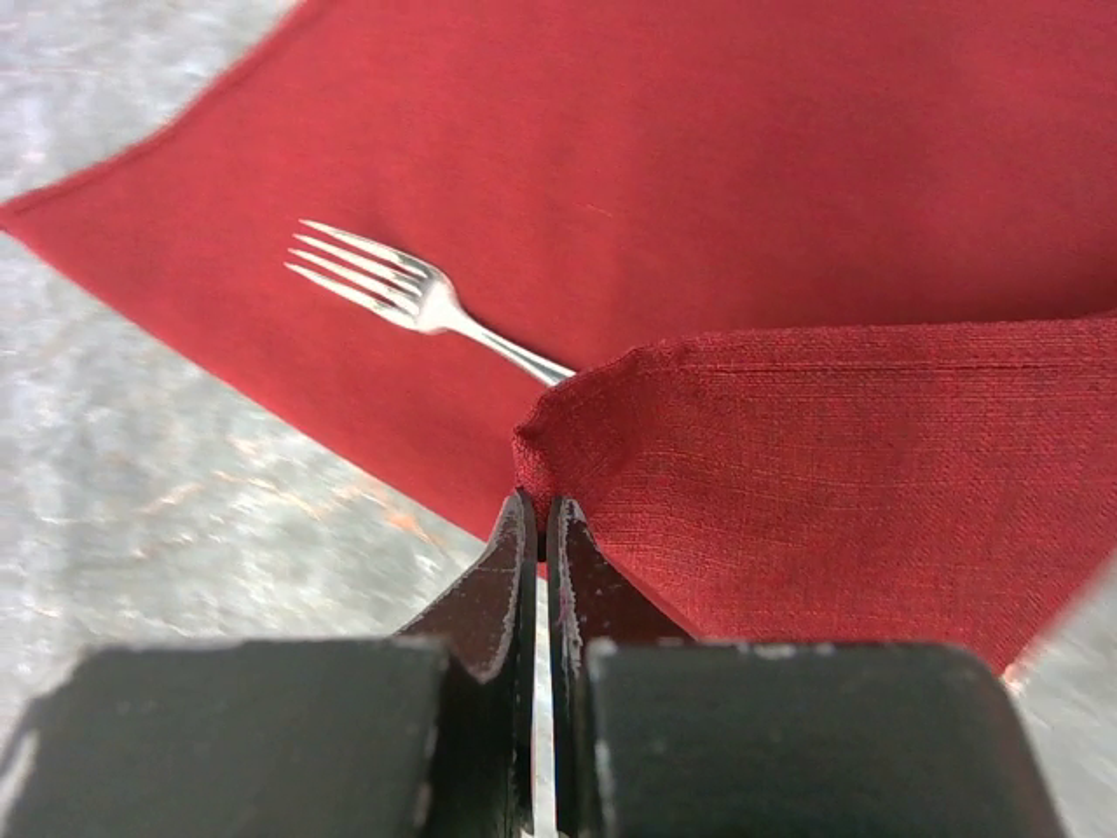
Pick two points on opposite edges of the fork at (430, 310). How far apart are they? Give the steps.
True size ≈ 2.4 cm
Edges: (422, 332), (446, 274)
Size in pixels = √((446 − 422)² + (332 − 274)²) = 63 px
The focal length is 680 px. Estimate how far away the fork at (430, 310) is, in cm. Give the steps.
Distance from the camera = focal length × true size ÷ size in pixels = 680 × 2.4 ÷ 63 = 25.9 cm
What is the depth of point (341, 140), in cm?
28.8
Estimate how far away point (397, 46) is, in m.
0.28
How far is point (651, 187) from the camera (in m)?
0.23
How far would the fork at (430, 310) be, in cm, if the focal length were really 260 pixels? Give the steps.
Distance from the camera = focal length × true size ÷ size in pixels = 260 × 2.4 ÷ 63 = 9.9 cm
